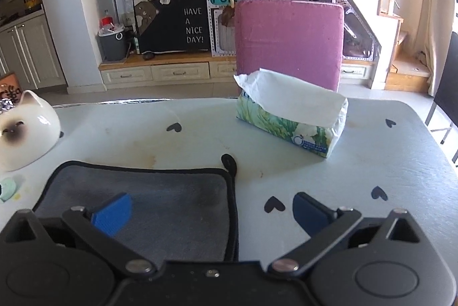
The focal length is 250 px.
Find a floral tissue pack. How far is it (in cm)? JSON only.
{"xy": [300, 112], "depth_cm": 33.5}
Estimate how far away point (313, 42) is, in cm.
149.7
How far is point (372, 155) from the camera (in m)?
0.350
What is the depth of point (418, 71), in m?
1.744
